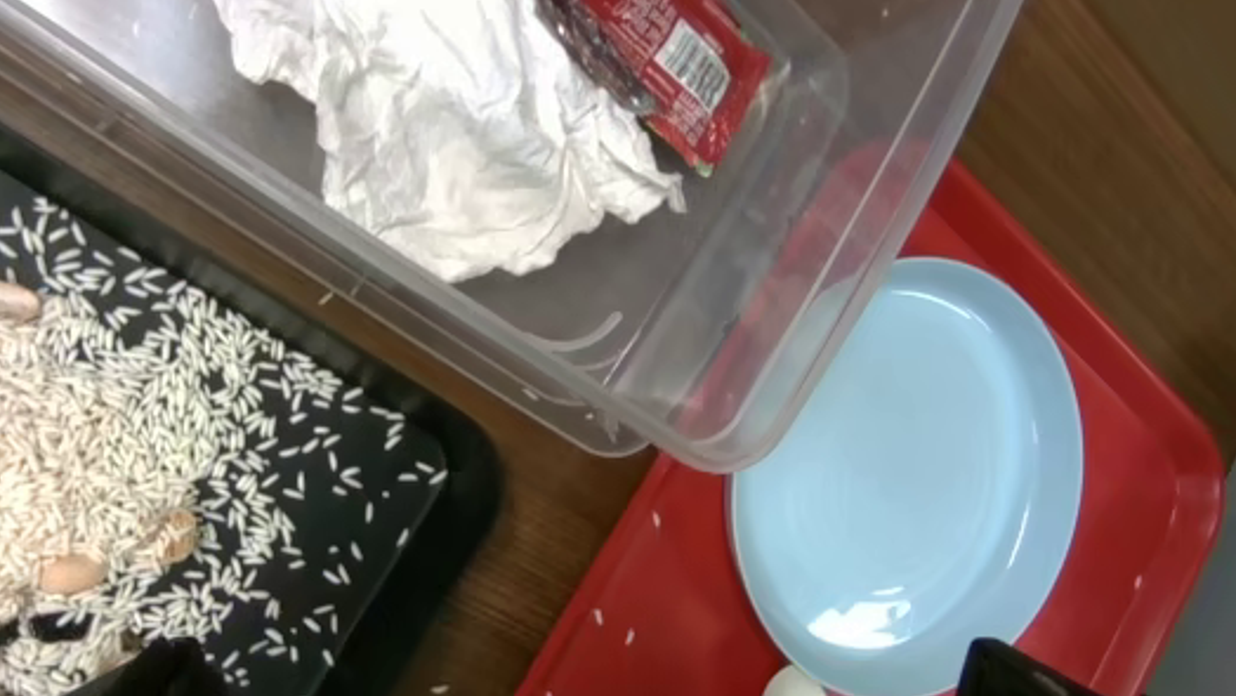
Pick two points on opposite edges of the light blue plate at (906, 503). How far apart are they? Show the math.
True size ≈ 18.4 cm
Edges: (795, 663), (1048, 331)
Size in the image = √((1048 - 795)² + (663 - 331)²) = 417 px
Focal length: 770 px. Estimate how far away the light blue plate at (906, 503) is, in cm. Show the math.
Depth = focal length × true size / size in the image = 770 × 18.4 / 417 = 34.0 cm
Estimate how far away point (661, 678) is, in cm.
30.2
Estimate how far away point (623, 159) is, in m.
0.26
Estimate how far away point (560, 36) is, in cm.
24.6
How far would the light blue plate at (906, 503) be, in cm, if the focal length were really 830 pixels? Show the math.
Depth = focal length × true size / size in the image = 830 × 18.4 / 417 = 36.6 cm
